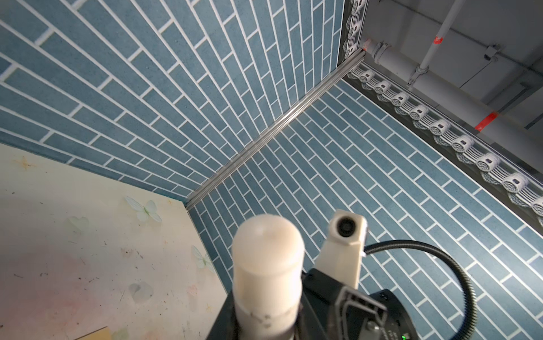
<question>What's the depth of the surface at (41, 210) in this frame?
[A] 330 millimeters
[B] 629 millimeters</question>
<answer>A</answer>
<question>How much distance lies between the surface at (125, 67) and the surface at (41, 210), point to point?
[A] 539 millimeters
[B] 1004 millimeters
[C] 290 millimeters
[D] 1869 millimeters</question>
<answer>C</answer>
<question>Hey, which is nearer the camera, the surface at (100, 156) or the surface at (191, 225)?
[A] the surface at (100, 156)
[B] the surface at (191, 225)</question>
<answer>A</answer>
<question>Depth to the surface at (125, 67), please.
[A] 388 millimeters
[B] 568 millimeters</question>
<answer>A</answer>
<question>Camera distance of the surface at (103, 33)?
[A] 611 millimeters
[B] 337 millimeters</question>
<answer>B</answer>
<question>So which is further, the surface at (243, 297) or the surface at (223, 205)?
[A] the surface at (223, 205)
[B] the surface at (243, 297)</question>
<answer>A</answer>
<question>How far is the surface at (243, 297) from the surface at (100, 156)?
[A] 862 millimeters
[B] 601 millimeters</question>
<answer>B</answer>
